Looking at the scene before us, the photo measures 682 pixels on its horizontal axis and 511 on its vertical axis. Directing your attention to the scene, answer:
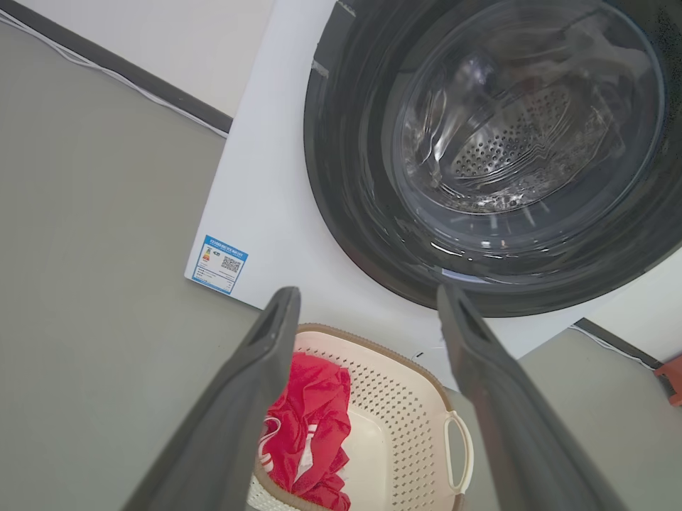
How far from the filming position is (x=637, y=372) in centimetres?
123.5

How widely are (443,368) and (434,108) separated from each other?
49.5 cm

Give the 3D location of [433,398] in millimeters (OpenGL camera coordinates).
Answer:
(148, -230, -551)

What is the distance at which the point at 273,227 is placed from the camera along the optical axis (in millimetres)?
512

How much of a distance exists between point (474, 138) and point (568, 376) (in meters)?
0.951

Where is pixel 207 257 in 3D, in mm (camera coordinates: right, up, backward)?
(-211, -4, -573)

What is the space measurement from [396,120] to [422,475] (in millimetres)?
503

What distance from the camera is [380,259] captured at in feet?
1.618

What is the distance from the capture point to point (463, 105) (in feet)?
1.316

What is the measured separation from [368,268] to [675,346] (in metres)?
1.461

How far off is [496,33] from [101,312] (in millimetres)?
635

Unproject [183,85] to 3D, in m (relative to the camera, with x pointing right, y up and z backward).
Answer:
(-0.425, 0.461, -0.959)

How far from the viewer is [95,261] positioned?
0.590 meters

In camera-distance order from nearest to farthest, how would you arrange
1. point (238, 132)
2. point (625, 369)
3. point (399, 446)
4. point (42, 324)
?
point (238, 132) < point (42, 324) < point (399, 446) < point (625, 369)

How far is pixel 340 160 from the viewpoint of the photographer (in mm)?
409

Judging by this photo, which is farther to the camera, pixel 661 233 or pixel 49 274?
pixel 49 274

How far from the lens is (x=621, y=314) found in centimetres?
112.5

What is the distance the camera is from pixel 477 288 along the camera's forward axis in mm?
501

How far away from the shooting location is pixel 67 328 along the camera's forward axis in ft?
1.660

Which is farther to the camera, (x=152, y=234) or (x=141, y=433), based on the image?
(x=152, y=234)

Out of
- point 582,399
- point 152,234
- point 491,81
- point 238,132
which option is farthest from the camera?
point 582,399

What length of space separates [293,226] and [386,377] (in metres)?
0.295

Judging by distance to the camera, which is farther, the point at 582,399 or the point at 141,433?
the point at 582,399
